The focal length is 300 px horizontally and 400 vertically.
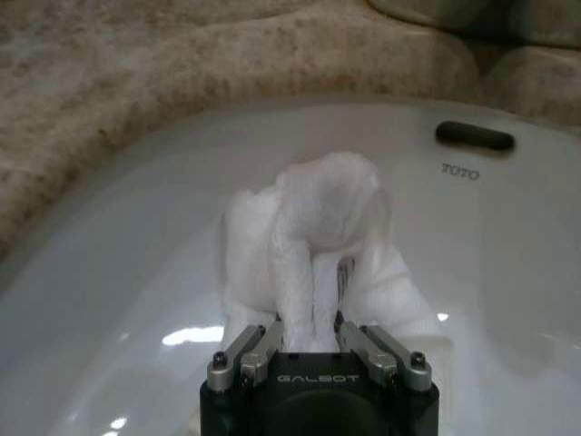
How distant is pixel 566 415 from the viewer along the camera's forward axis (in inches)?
9.29

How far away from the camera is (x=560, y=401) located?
24.0 cm

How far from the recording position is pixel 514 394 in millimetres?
246

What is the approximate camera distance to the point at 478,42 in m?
0.230

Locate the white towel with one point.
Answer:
[318, 209]

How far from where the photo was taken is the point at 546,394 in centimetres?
24.2

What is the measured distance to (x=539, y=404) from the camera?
241mm

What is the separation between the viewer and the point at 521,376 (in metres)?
0.249

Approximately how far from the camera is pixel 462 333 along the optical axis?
0.872 feet
